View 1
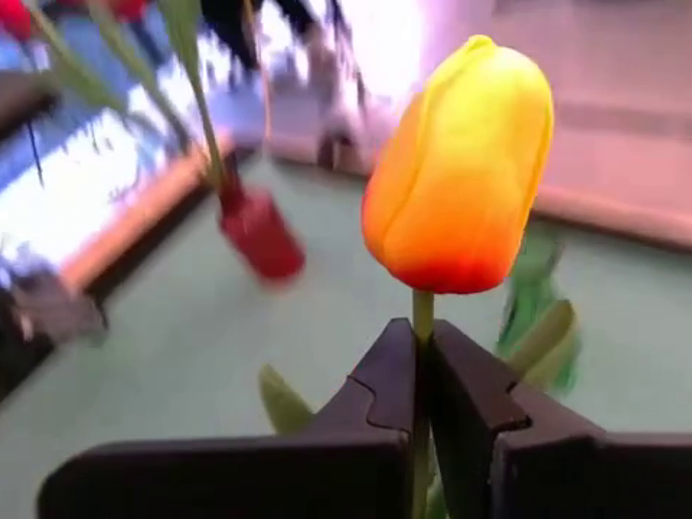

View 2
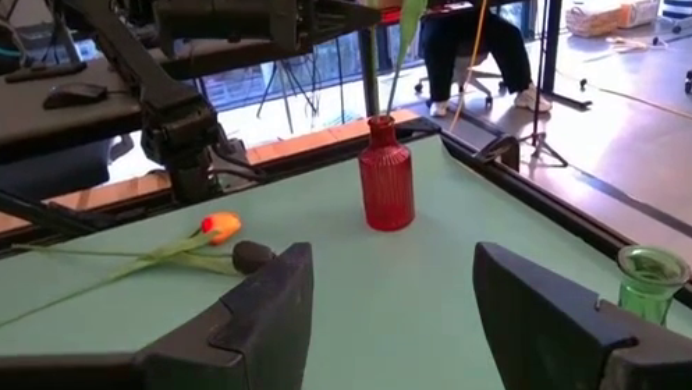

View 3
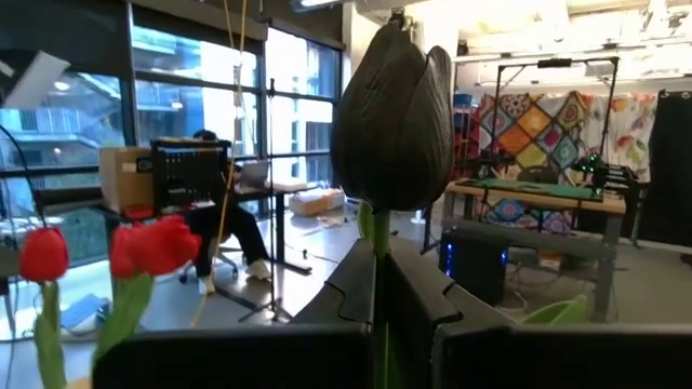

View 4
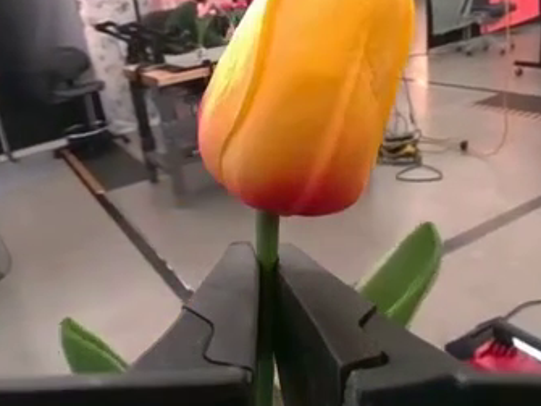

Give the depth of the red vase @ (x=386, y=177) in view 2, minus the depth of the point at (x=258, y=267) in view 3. -8.2 feet
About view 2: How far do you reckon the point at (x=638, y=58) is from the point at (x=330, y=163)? 12.9 feet
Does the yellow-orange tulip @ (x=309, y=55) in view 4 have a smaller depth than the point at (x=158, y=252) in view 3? Yes
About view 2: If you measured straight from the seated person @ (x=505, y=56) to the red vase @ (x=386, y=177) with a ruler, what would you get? 8.5 feet
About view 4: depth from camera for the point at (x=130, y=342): 7.0 feet
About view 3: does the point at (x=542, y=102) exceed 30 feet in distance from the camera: No
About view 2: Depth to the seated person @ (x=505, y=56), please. 9.0 feet
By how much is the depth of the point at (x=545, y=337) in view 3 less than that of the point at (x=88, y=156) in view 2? 3.6 feet
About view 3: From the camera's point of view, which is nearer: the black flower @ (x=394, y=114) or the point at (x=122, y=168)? The black flower @ (x=394, y=114)
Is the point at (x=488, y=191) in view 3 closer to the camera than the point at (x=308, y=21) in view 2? No
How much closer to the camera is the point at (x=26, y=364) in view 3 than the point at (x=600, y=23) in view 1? 1.0 feet
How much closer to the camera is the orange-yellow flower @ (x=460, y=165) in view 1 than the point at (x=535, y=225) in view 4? 8.6 feet
